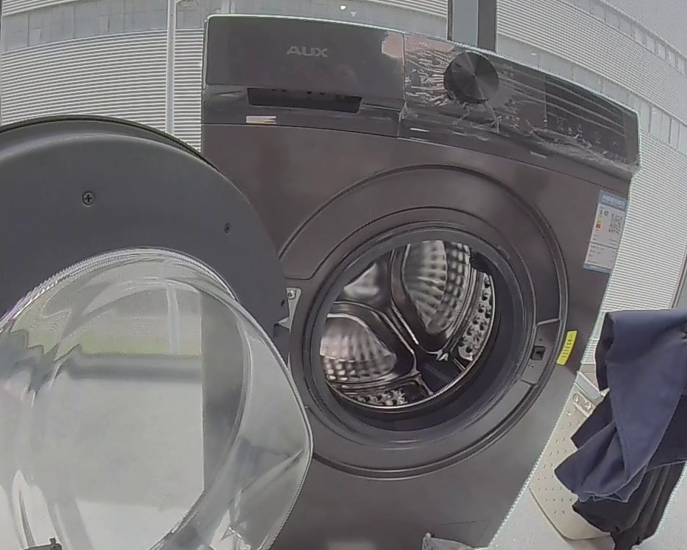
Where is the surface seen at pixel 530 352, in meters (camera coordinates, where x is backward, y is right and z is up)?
(-0.563, 0.284, -0.105)

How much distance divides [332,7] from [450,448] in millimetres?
1224

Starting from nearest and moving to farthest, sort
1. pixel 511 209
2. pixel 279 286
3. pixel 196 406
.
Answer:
pixel 196 406, pixel 279 286, pixel 511 209

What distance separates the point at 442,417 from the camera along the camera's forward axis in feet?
1.91

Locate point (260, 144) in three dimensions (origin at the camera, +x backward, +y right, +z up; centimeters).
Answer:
(-40.6, -8.4, 14.3)

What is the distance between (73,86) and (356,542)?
4.749ft

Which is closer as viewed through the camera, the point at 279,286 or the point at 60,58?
the point at 279,286

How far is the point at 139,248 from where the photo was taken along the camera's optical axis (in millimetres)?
222

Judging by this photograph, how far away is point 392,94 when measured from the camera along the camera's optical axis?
41.4cm

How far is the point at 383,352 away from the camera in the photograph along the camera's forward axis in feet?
2.78

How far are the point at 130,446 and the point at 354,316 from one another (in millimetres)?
596

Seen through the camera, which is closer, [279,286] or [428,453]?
[279,286]

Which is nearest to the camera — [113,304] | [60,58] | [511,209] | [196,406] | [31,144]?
[31,144]

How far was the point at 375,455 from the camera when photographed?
55.2cm

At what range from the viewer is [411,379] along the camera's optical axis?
86.3 centimetres

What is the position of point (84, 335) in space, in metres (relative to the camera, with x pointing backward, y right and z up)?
(-0.188, -0.150, -0.032)

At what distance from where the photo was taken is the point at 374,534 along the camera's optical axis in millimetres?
607

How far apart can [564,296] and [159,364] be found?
21.29 inches

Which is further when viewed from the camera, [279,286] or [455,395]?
[455,395]

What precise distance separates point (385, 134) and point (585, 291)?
1.209 ft

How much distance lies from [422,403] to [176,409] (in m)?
0.46

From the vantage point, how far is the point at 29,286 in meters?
0.15

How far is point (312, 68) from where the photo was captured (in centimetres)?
39.2
